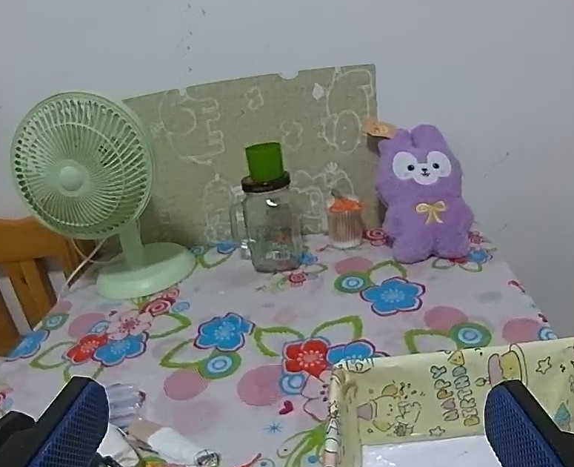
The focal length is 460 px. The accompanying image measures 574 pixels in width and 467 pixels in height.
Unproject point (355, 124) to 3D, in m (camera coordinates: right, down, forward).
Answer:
(0.113, -0.180, 0.738)

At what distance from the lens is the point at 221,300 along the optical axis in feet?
2.07

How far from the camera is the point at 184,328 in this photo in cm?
57.5

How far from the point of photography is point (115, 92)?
0.74m

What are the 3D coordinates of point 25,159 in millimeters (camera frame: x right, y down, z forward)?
(-365, -107, 558)

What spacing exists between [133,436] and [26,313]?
2.233 feet

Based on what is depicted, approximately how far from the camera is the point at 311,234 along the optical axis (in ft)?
2.64

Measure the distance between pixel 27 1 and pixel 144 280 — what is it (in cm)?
57.5

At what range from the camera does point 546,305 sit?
0.83m

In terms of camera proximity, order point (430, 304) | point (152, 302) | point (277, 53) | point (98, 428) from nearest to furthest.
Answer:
point (98, 428)
point (430, 304)
point (152, 302)
point (277, 53)

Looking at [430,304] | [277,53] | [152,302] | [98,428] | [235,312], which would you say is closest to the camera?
[98,428]

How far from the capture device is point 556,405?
0.984ft

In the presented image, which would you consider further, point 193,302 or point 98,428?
point 193,302

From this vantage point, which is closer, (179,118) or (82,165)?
(82,165)

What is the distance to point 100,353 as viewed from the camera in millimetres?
541

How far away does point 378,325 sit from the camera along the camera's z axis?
0.52 m

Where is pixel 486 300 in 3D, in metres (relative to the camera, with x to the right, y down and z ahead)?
(0.251, 0.083, 0.533)

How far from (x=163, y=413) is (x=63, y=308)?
1.118ft

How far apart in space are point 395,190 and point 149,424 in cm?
47.0

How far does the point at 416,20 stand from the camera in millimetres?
663

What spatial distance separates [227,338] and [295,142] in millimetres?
364

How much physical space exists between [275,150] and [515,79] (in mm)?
433

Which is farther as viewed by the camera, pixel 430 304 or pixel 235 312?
pixel 235 312
